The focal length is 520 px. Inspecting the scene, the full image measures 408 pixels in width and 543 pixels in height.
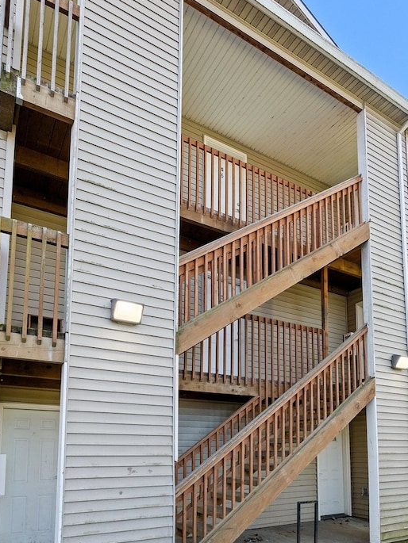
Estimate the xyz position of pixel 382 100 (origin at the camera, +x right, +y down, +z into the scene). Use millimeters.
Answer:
(2904, -2787, 8626)

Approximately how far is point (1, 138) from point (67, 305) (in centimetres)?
208

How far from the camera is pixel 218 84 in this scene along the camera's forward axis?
8516 mm

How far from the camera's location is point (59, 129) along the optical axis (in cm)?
598

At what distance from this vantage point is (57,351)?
4951 mm

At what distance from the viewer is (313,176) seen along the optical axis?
37.0ft

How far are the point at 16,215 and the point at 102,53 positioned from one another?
2364 millimetres

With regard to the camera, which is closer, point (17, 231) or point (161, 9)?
point (17, 231)

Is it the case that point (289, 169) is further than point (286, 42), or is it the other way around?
point (289, 169)

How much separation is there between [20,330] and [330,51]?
231 inches

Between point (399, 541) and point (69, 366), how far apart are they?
224 inches

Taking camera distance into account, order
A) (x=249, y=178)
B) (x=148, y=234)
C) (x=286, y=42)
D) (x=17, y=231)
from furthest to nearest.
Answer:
(x=249, y=178), (x=286, y=42), (x=148, y=234), (x=17, y=231)

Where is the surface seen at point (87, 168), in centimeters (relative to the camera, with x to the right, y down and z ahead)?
(-120, -106, 553)

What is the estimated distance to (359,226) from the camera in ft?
26.8

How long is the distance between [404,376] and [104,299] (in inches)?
207

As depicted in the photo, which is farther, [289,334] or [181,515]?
[289,334]

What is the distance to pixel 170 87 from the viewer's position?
641 cm

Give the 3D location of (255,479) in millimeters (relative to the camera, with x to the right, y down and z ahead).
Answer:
(628, 2525, 6218)

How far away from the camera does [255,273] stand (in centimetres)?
676

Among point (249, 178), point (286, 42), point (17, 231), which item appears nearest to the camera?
point (17, 231)

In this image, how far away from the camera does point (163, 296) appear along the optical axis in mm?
5780

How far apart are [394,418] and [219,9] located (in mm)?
6337

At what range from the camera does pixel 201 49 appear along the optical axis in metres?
7.83
